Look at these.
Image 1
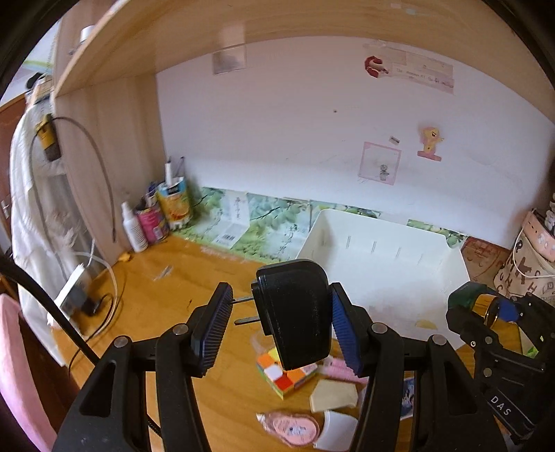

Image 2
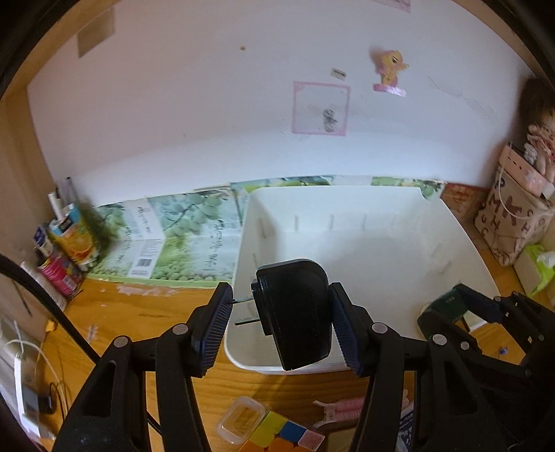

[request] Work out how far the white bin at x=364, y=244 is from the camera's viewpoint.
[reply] 0.335 m from the camera.
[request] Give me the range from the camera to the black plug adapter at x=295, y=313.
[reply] 0.099 m, roughly.
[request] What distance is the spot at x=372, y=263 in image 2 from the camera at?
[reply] It's about 0.307 m away.
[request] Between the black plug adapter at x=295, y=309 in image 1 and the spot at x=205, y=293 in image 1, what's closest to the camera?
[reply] The black plug adapter at x=295, y=309 in image 1 is closest.
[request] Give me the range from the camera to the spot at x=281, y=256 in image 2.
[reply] Close to 0.327 m.
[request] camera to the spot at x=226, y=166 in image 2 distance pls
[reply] The camera is 0.285 m from the spot at x=226, y=166 in image 2.
